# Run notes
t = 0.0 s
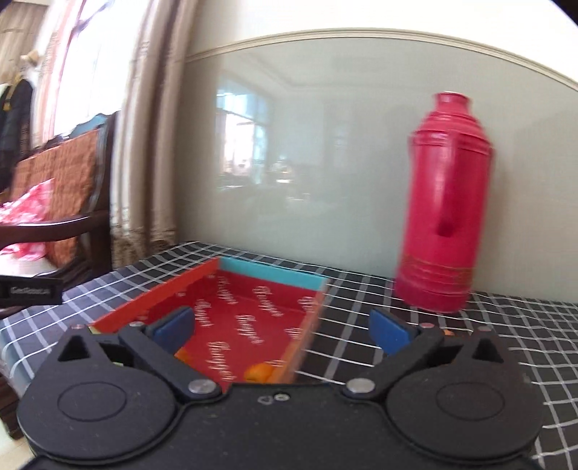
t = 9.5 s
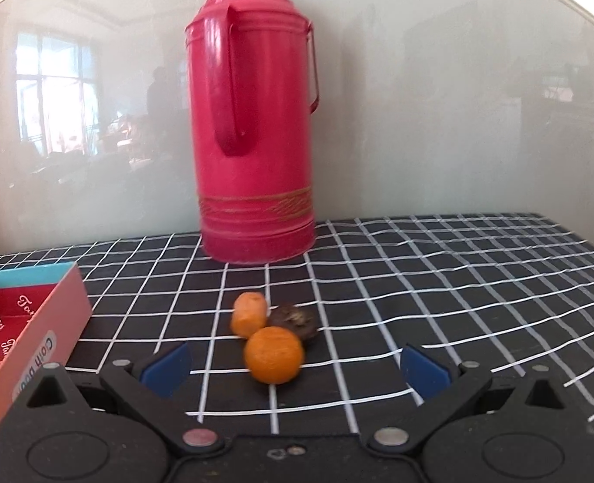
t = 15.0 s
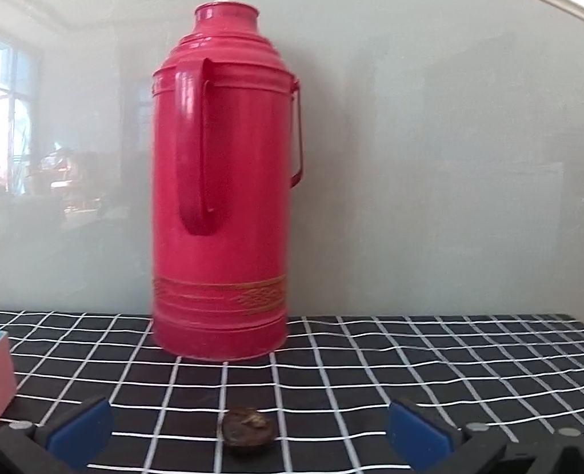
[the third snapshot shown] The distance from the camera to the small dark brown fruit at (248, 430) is 25 centimeters.
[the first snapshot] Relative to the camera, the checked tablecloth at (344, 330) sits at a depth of 33 centimeters.
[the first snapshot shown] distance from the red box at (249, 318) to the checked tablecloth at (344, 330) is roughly 12 centimeters
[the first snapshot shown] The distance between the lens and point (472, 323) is 33 centimeters.
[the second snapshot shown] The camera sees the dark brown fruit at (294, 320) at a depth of 23 centimeters.
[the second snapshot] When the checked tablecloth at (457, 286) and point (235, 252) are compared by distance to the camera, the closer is the checked tablecloth at (457, 286).
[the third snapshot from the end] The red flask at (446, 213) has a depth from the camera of 32 centimeters.
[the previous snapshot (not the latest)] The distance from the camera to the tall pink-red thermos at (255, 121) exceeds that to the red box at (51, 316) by 12 centimeters.
